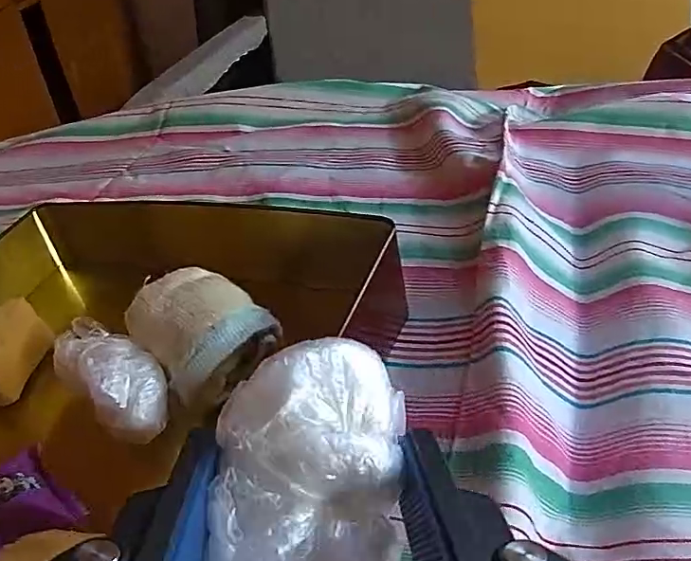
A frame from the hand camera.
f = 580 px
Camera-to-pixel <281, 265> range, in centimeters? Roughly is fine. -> roughly 32cm
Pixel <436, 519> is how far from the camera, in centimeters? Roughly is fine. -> roughly 9cm
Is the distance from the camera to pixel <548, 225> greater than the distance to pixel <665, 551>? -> yes
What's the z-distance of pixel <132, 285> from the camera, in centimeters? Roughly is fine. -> roughly 36cm
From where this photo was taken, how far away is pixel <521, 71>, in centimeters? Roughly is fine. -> roughly 90cm
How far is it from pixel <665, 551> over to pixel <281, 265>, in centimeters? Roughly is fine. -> roughly 24cm
